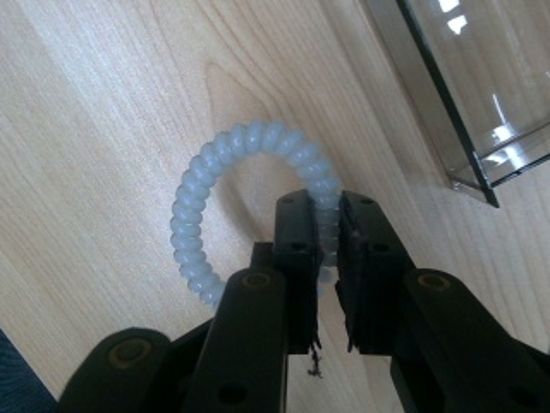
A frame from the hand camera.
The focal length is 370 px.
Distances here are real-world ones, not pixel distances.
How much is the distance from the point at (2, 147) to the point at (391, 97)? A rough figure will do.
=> Best guess: 143 mm.
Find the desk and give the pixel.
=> (76, 104)
